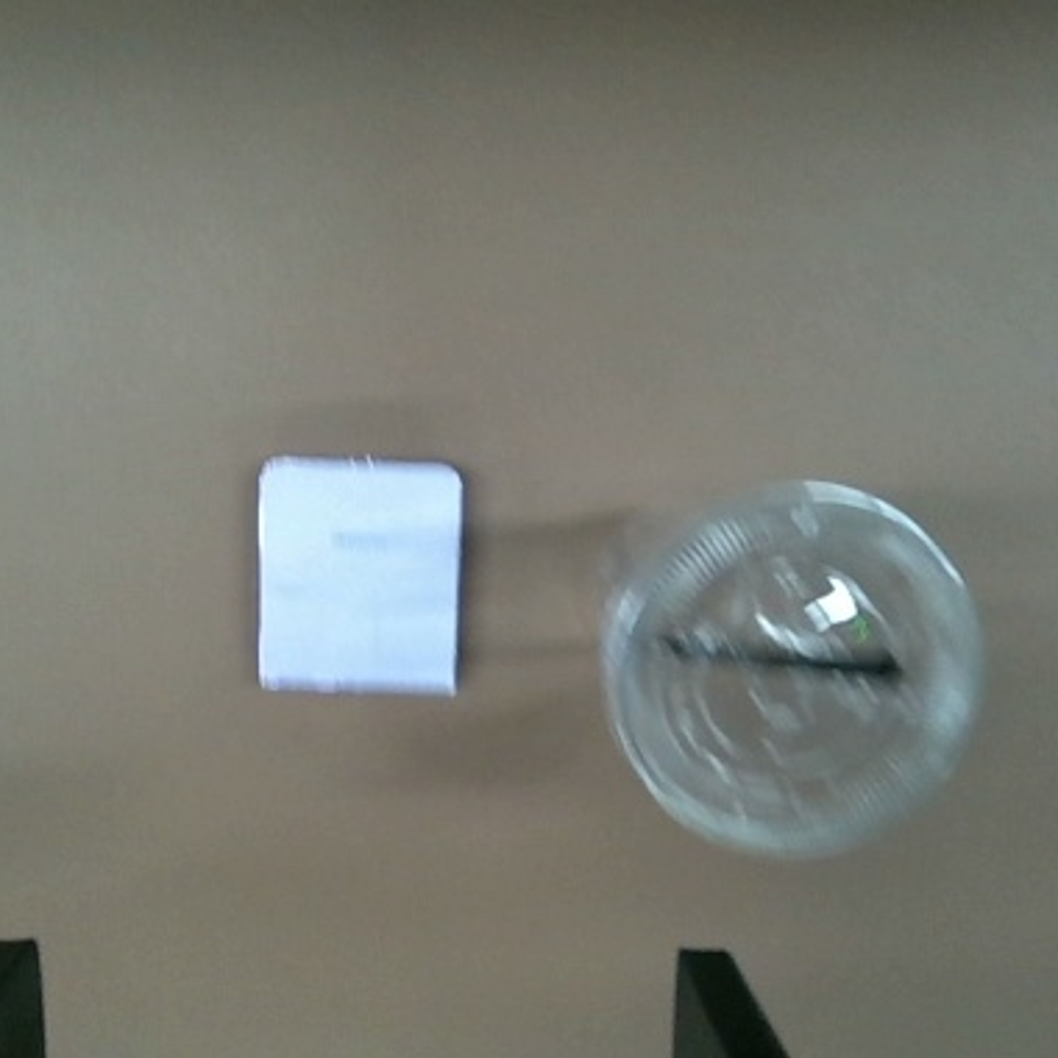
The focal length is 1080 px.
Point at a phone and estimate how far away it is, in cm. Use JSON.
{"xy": [360, 574], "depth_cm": 41.3}
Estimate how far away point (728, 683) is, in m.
0.29
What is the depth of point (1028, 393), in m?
0.42
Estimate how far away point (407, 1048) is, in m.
0.45
